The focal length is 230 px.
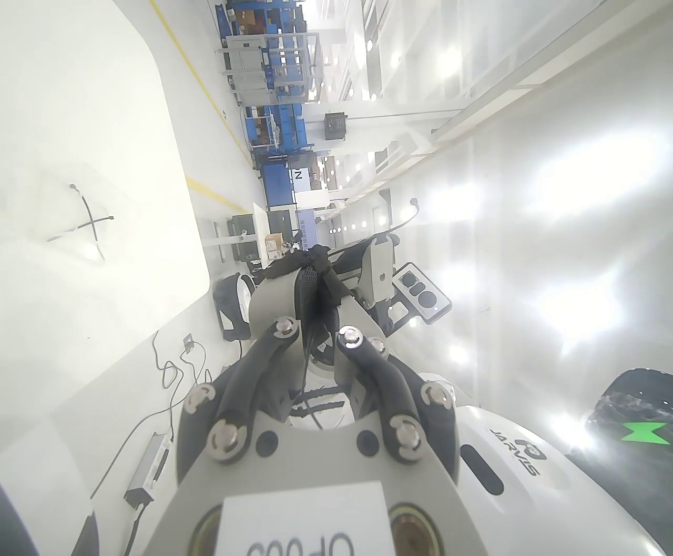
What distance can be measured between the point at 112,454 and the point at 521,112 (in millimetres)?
4646

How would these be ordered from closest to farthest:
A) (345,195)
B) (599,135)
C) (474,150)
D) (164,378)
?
(164,378) < (599,135) < (474,150) < (345,195)

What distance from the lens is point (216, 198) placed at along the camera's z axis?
2616mm

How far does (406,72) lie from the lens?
16.029 ft

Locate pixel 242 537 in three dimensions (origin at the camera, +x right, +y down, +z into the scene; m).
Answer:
(-0.015, 0.049, 0.044)

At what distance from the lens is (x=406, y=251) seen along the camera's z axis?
545.2 cm

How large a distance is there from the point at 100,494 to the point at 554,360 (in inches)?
164.42

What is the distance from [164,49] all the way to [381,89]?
4997 millimetres

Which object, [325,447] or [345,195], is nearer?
[325,447]

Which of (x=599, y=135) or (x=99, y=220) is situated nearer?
(x=99, y=220)

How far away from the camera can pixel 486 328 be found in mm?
3754

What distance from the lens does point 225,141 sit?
341.4 cm

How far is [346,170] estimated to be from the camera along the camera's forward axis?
21.884 feet

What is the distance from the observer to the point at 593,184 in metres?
2.12

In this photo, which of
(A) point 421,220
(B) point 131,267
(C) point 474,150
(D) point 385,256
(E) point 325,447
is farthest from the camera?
(A) point 421,220

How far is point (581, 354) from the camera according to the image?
2600 mm

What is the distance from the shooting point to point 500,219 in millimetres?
3180

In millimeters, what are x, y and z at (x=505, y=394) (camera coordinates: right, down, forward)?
(2912, 1892, 3759)

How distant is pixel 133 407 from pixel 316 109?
5.82 metres

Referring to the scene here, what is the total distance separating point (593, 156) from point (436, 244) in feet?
7.93

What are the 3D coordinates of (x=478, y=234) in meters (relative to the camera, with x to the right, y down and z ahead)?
(2.338, -0.635, 3.539)

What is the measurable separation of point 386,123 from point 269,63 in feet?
8.09

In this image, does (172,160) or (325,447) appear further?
(172,160)
